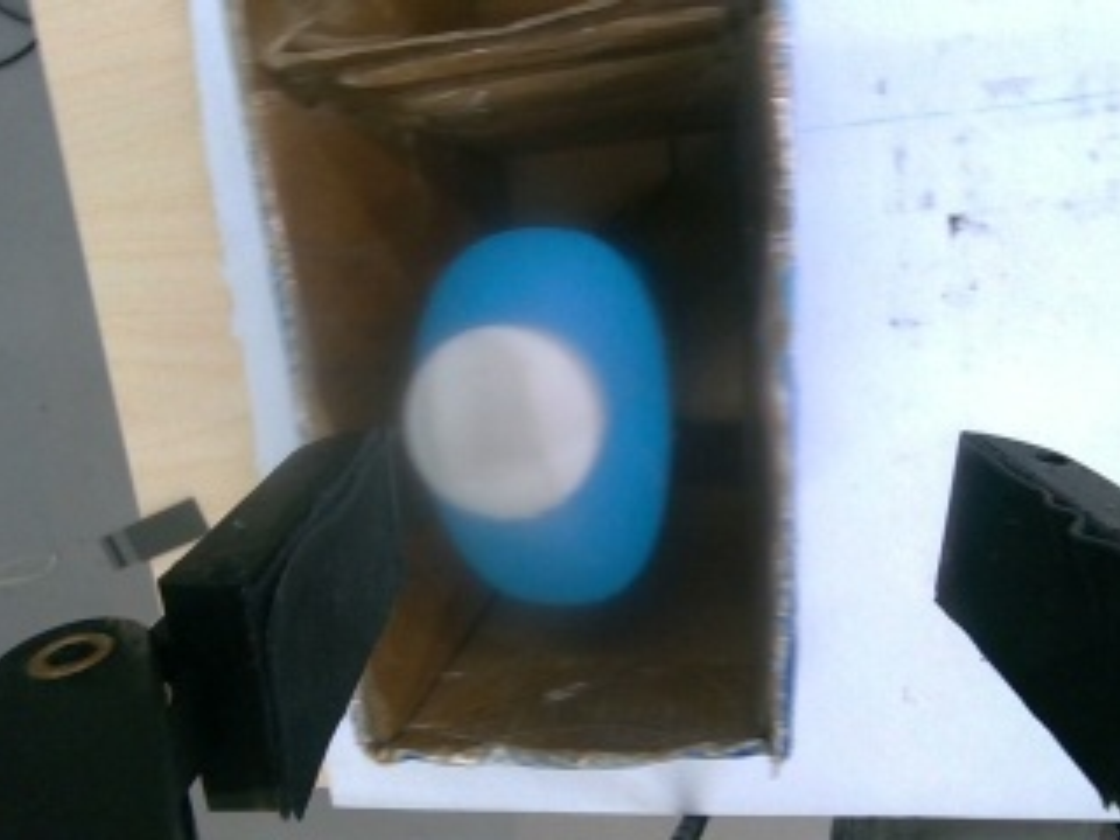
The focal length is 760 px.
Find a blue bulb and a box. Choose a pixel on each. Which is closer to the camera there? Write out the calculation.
Blue bulb: at (537, 393), depth: about 12.1 cm
Box: at (453, 120), depth: about 21.9 cm
Depths: 12.1 < 21.9
Closer to the camera: blue bulb
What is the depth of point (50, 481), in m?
1.124
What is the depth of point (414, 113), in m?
0.206
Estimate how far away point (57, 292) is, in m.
1.066
